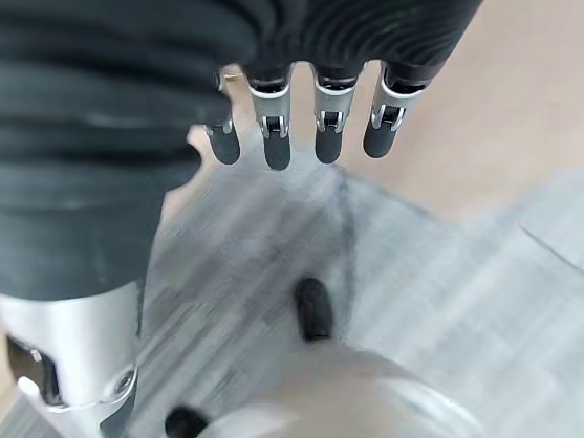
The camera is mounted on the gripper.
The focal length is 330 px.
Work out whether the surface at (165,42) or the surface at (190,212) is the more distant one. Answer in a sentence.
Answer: For the surface at (165,42) versus the surface at (190,212), the deeper object is the surface at (190,212).
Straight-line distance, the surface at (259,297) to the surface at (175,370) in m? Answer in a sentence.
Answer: The direct distance between the surface at (259,297) and the surface at (175,370) works out to 0.217m.
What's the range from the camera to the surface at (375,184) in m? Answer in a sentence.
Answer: The depth of the surface at (375,184) is 0.651m.
